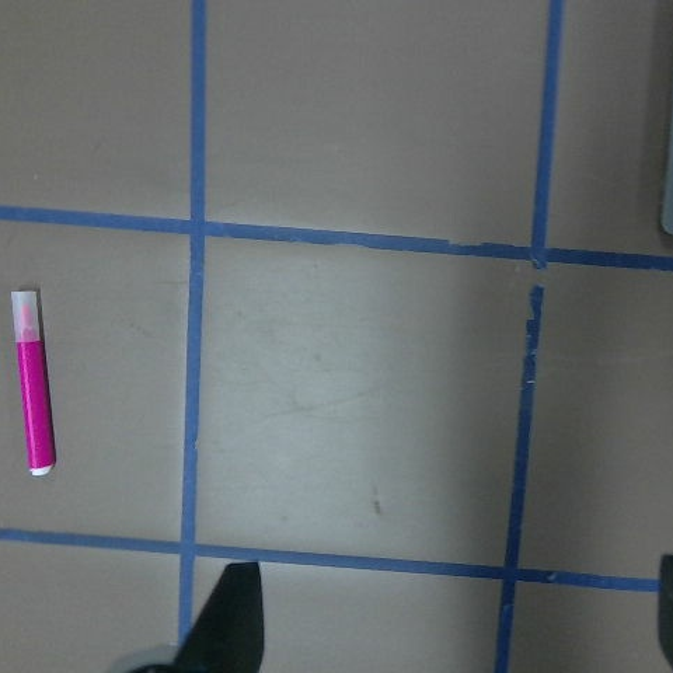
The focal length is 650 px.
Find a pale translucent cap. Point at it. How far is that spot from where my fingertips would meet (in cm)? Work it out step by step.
Where the fingertips would meet: at (456, 571), depth ≈ 16.0 cm
Pale translucent cap: at (27, 325), depth ≈ 44.6 cm
Ahead = object depth − fingertip depth = 44.6 − 16.0 = 28.6 cm
Right of the fingertips ≈ -27.4 cm
Down from the fingertips ≈ -6.5 cm
Total distance = √(ahead² + right² + down²) = √(28.6² + (-27.4)² + (-6.5)²) = 40.1 cm
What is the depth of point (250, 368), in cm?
45.4
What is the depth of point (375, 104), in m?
0.426
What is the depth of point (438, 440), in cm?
46.3
